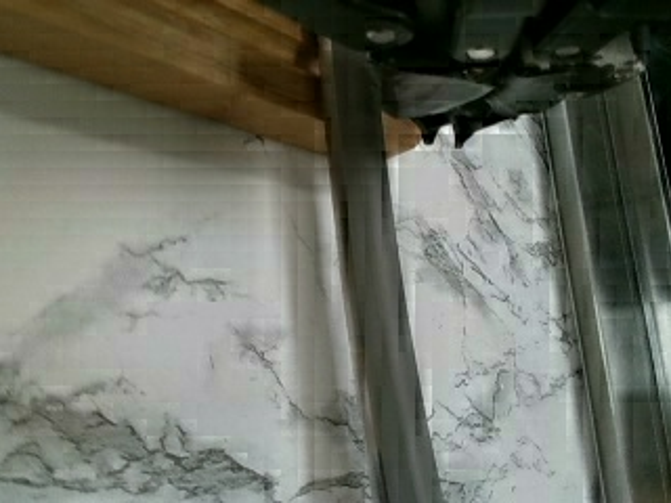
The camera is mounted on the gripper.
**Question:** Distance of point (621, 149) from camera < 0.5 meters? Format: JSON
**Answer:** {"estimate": true}

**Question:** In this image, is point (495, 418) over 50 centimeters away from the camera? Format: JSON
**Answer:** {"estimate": false}

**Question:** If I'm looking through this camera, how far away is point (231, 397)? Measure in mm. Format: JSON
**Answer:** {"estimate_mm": 176}

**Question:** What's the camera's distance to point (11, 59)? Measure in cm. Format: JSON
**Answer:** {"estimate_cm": 15.1}

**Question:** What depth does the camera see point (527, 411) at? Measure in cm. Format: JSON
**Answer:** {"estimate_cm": 27.9}

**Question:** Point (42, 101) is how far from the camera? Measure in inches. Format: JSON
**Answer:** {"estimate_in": 6.1}

